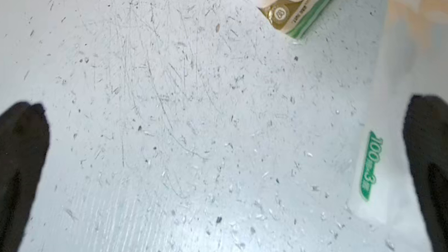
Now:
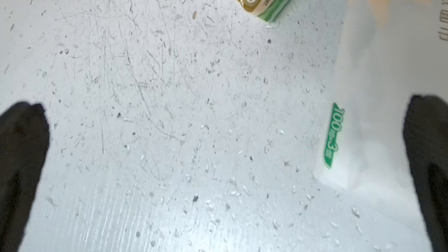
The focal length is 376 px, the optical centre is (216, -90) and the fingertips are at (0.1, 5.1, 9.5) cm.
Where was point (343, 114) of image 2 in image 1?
[381, 144]
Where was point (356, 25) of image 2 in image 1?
[394, 49]
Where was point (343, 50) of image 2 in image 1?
[381, 75]
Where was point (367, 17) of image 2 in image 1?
[406, 41]
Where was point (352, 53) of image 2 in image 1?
[390, 79]
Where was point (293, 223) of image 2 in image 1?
out of view
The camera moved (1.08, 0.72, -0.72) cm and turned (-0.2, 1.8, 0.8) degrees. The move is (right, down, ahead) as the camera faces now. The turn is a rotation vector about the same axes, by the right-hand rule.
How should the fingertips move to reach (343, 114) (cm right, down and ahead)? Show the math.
In image 1: (381, 144)
Lens distortion: small
Corrected for the turn = (381, 144) rotated by (0.2, -1.8, -0.8) degrees = (370, 137)
Shift in x = 370 - 343 = 27 px
Pixels from centre = 370 - 216 = 154 px
Depth = (focal length * move right - pixels from centre * move ahead) / shift = (376 * 1.08 - 154 * (-0.72)) / 27 = (406.08 - (-110.88)) / 27 = 516.96 / 27 = 19.1 cm
Right of the camera ~ 6.5 cm
Down from the camera ~ 9.7 cm
From the fingertips = (right, down, depth) - fingertips = (6.5, 9.7, 19.1) - (0.1, 5.1, 9.5) = (6.4, 4.6, 9.6) cm
Is that point where the fingertips would close? no
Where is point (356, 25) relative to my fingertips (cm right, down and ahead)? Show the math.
In image 1: (394, 49)
Lens distortion: small
Corrected for the turn = (394, 49) rotated by (0.2, -1.8, -0.8) degrees = (381, 43)
Shift in x = 381 - 356 = 25 px
Pixels from centre = 381 - 216 = 165 px
Depth = (focal length * move right - pixels from centre * move ahead) / shift = (376 * 1.08 - 165 * (-0.72)) / 25 = (406.08 - (-118.8)) / 25 = 524.88 / 25 = 21.0 cm
Right of the camera ~ 7.8 cm
Down from the camera ~ 6.0 cm
From the fingertips = (right, down, depth) - fingertips = (7.8, 6.0, 21.0) - (0.1, 5.1, 9.5) = (7.7, 0.9, 11.5) cm
Is that point where the fingertips would close? no
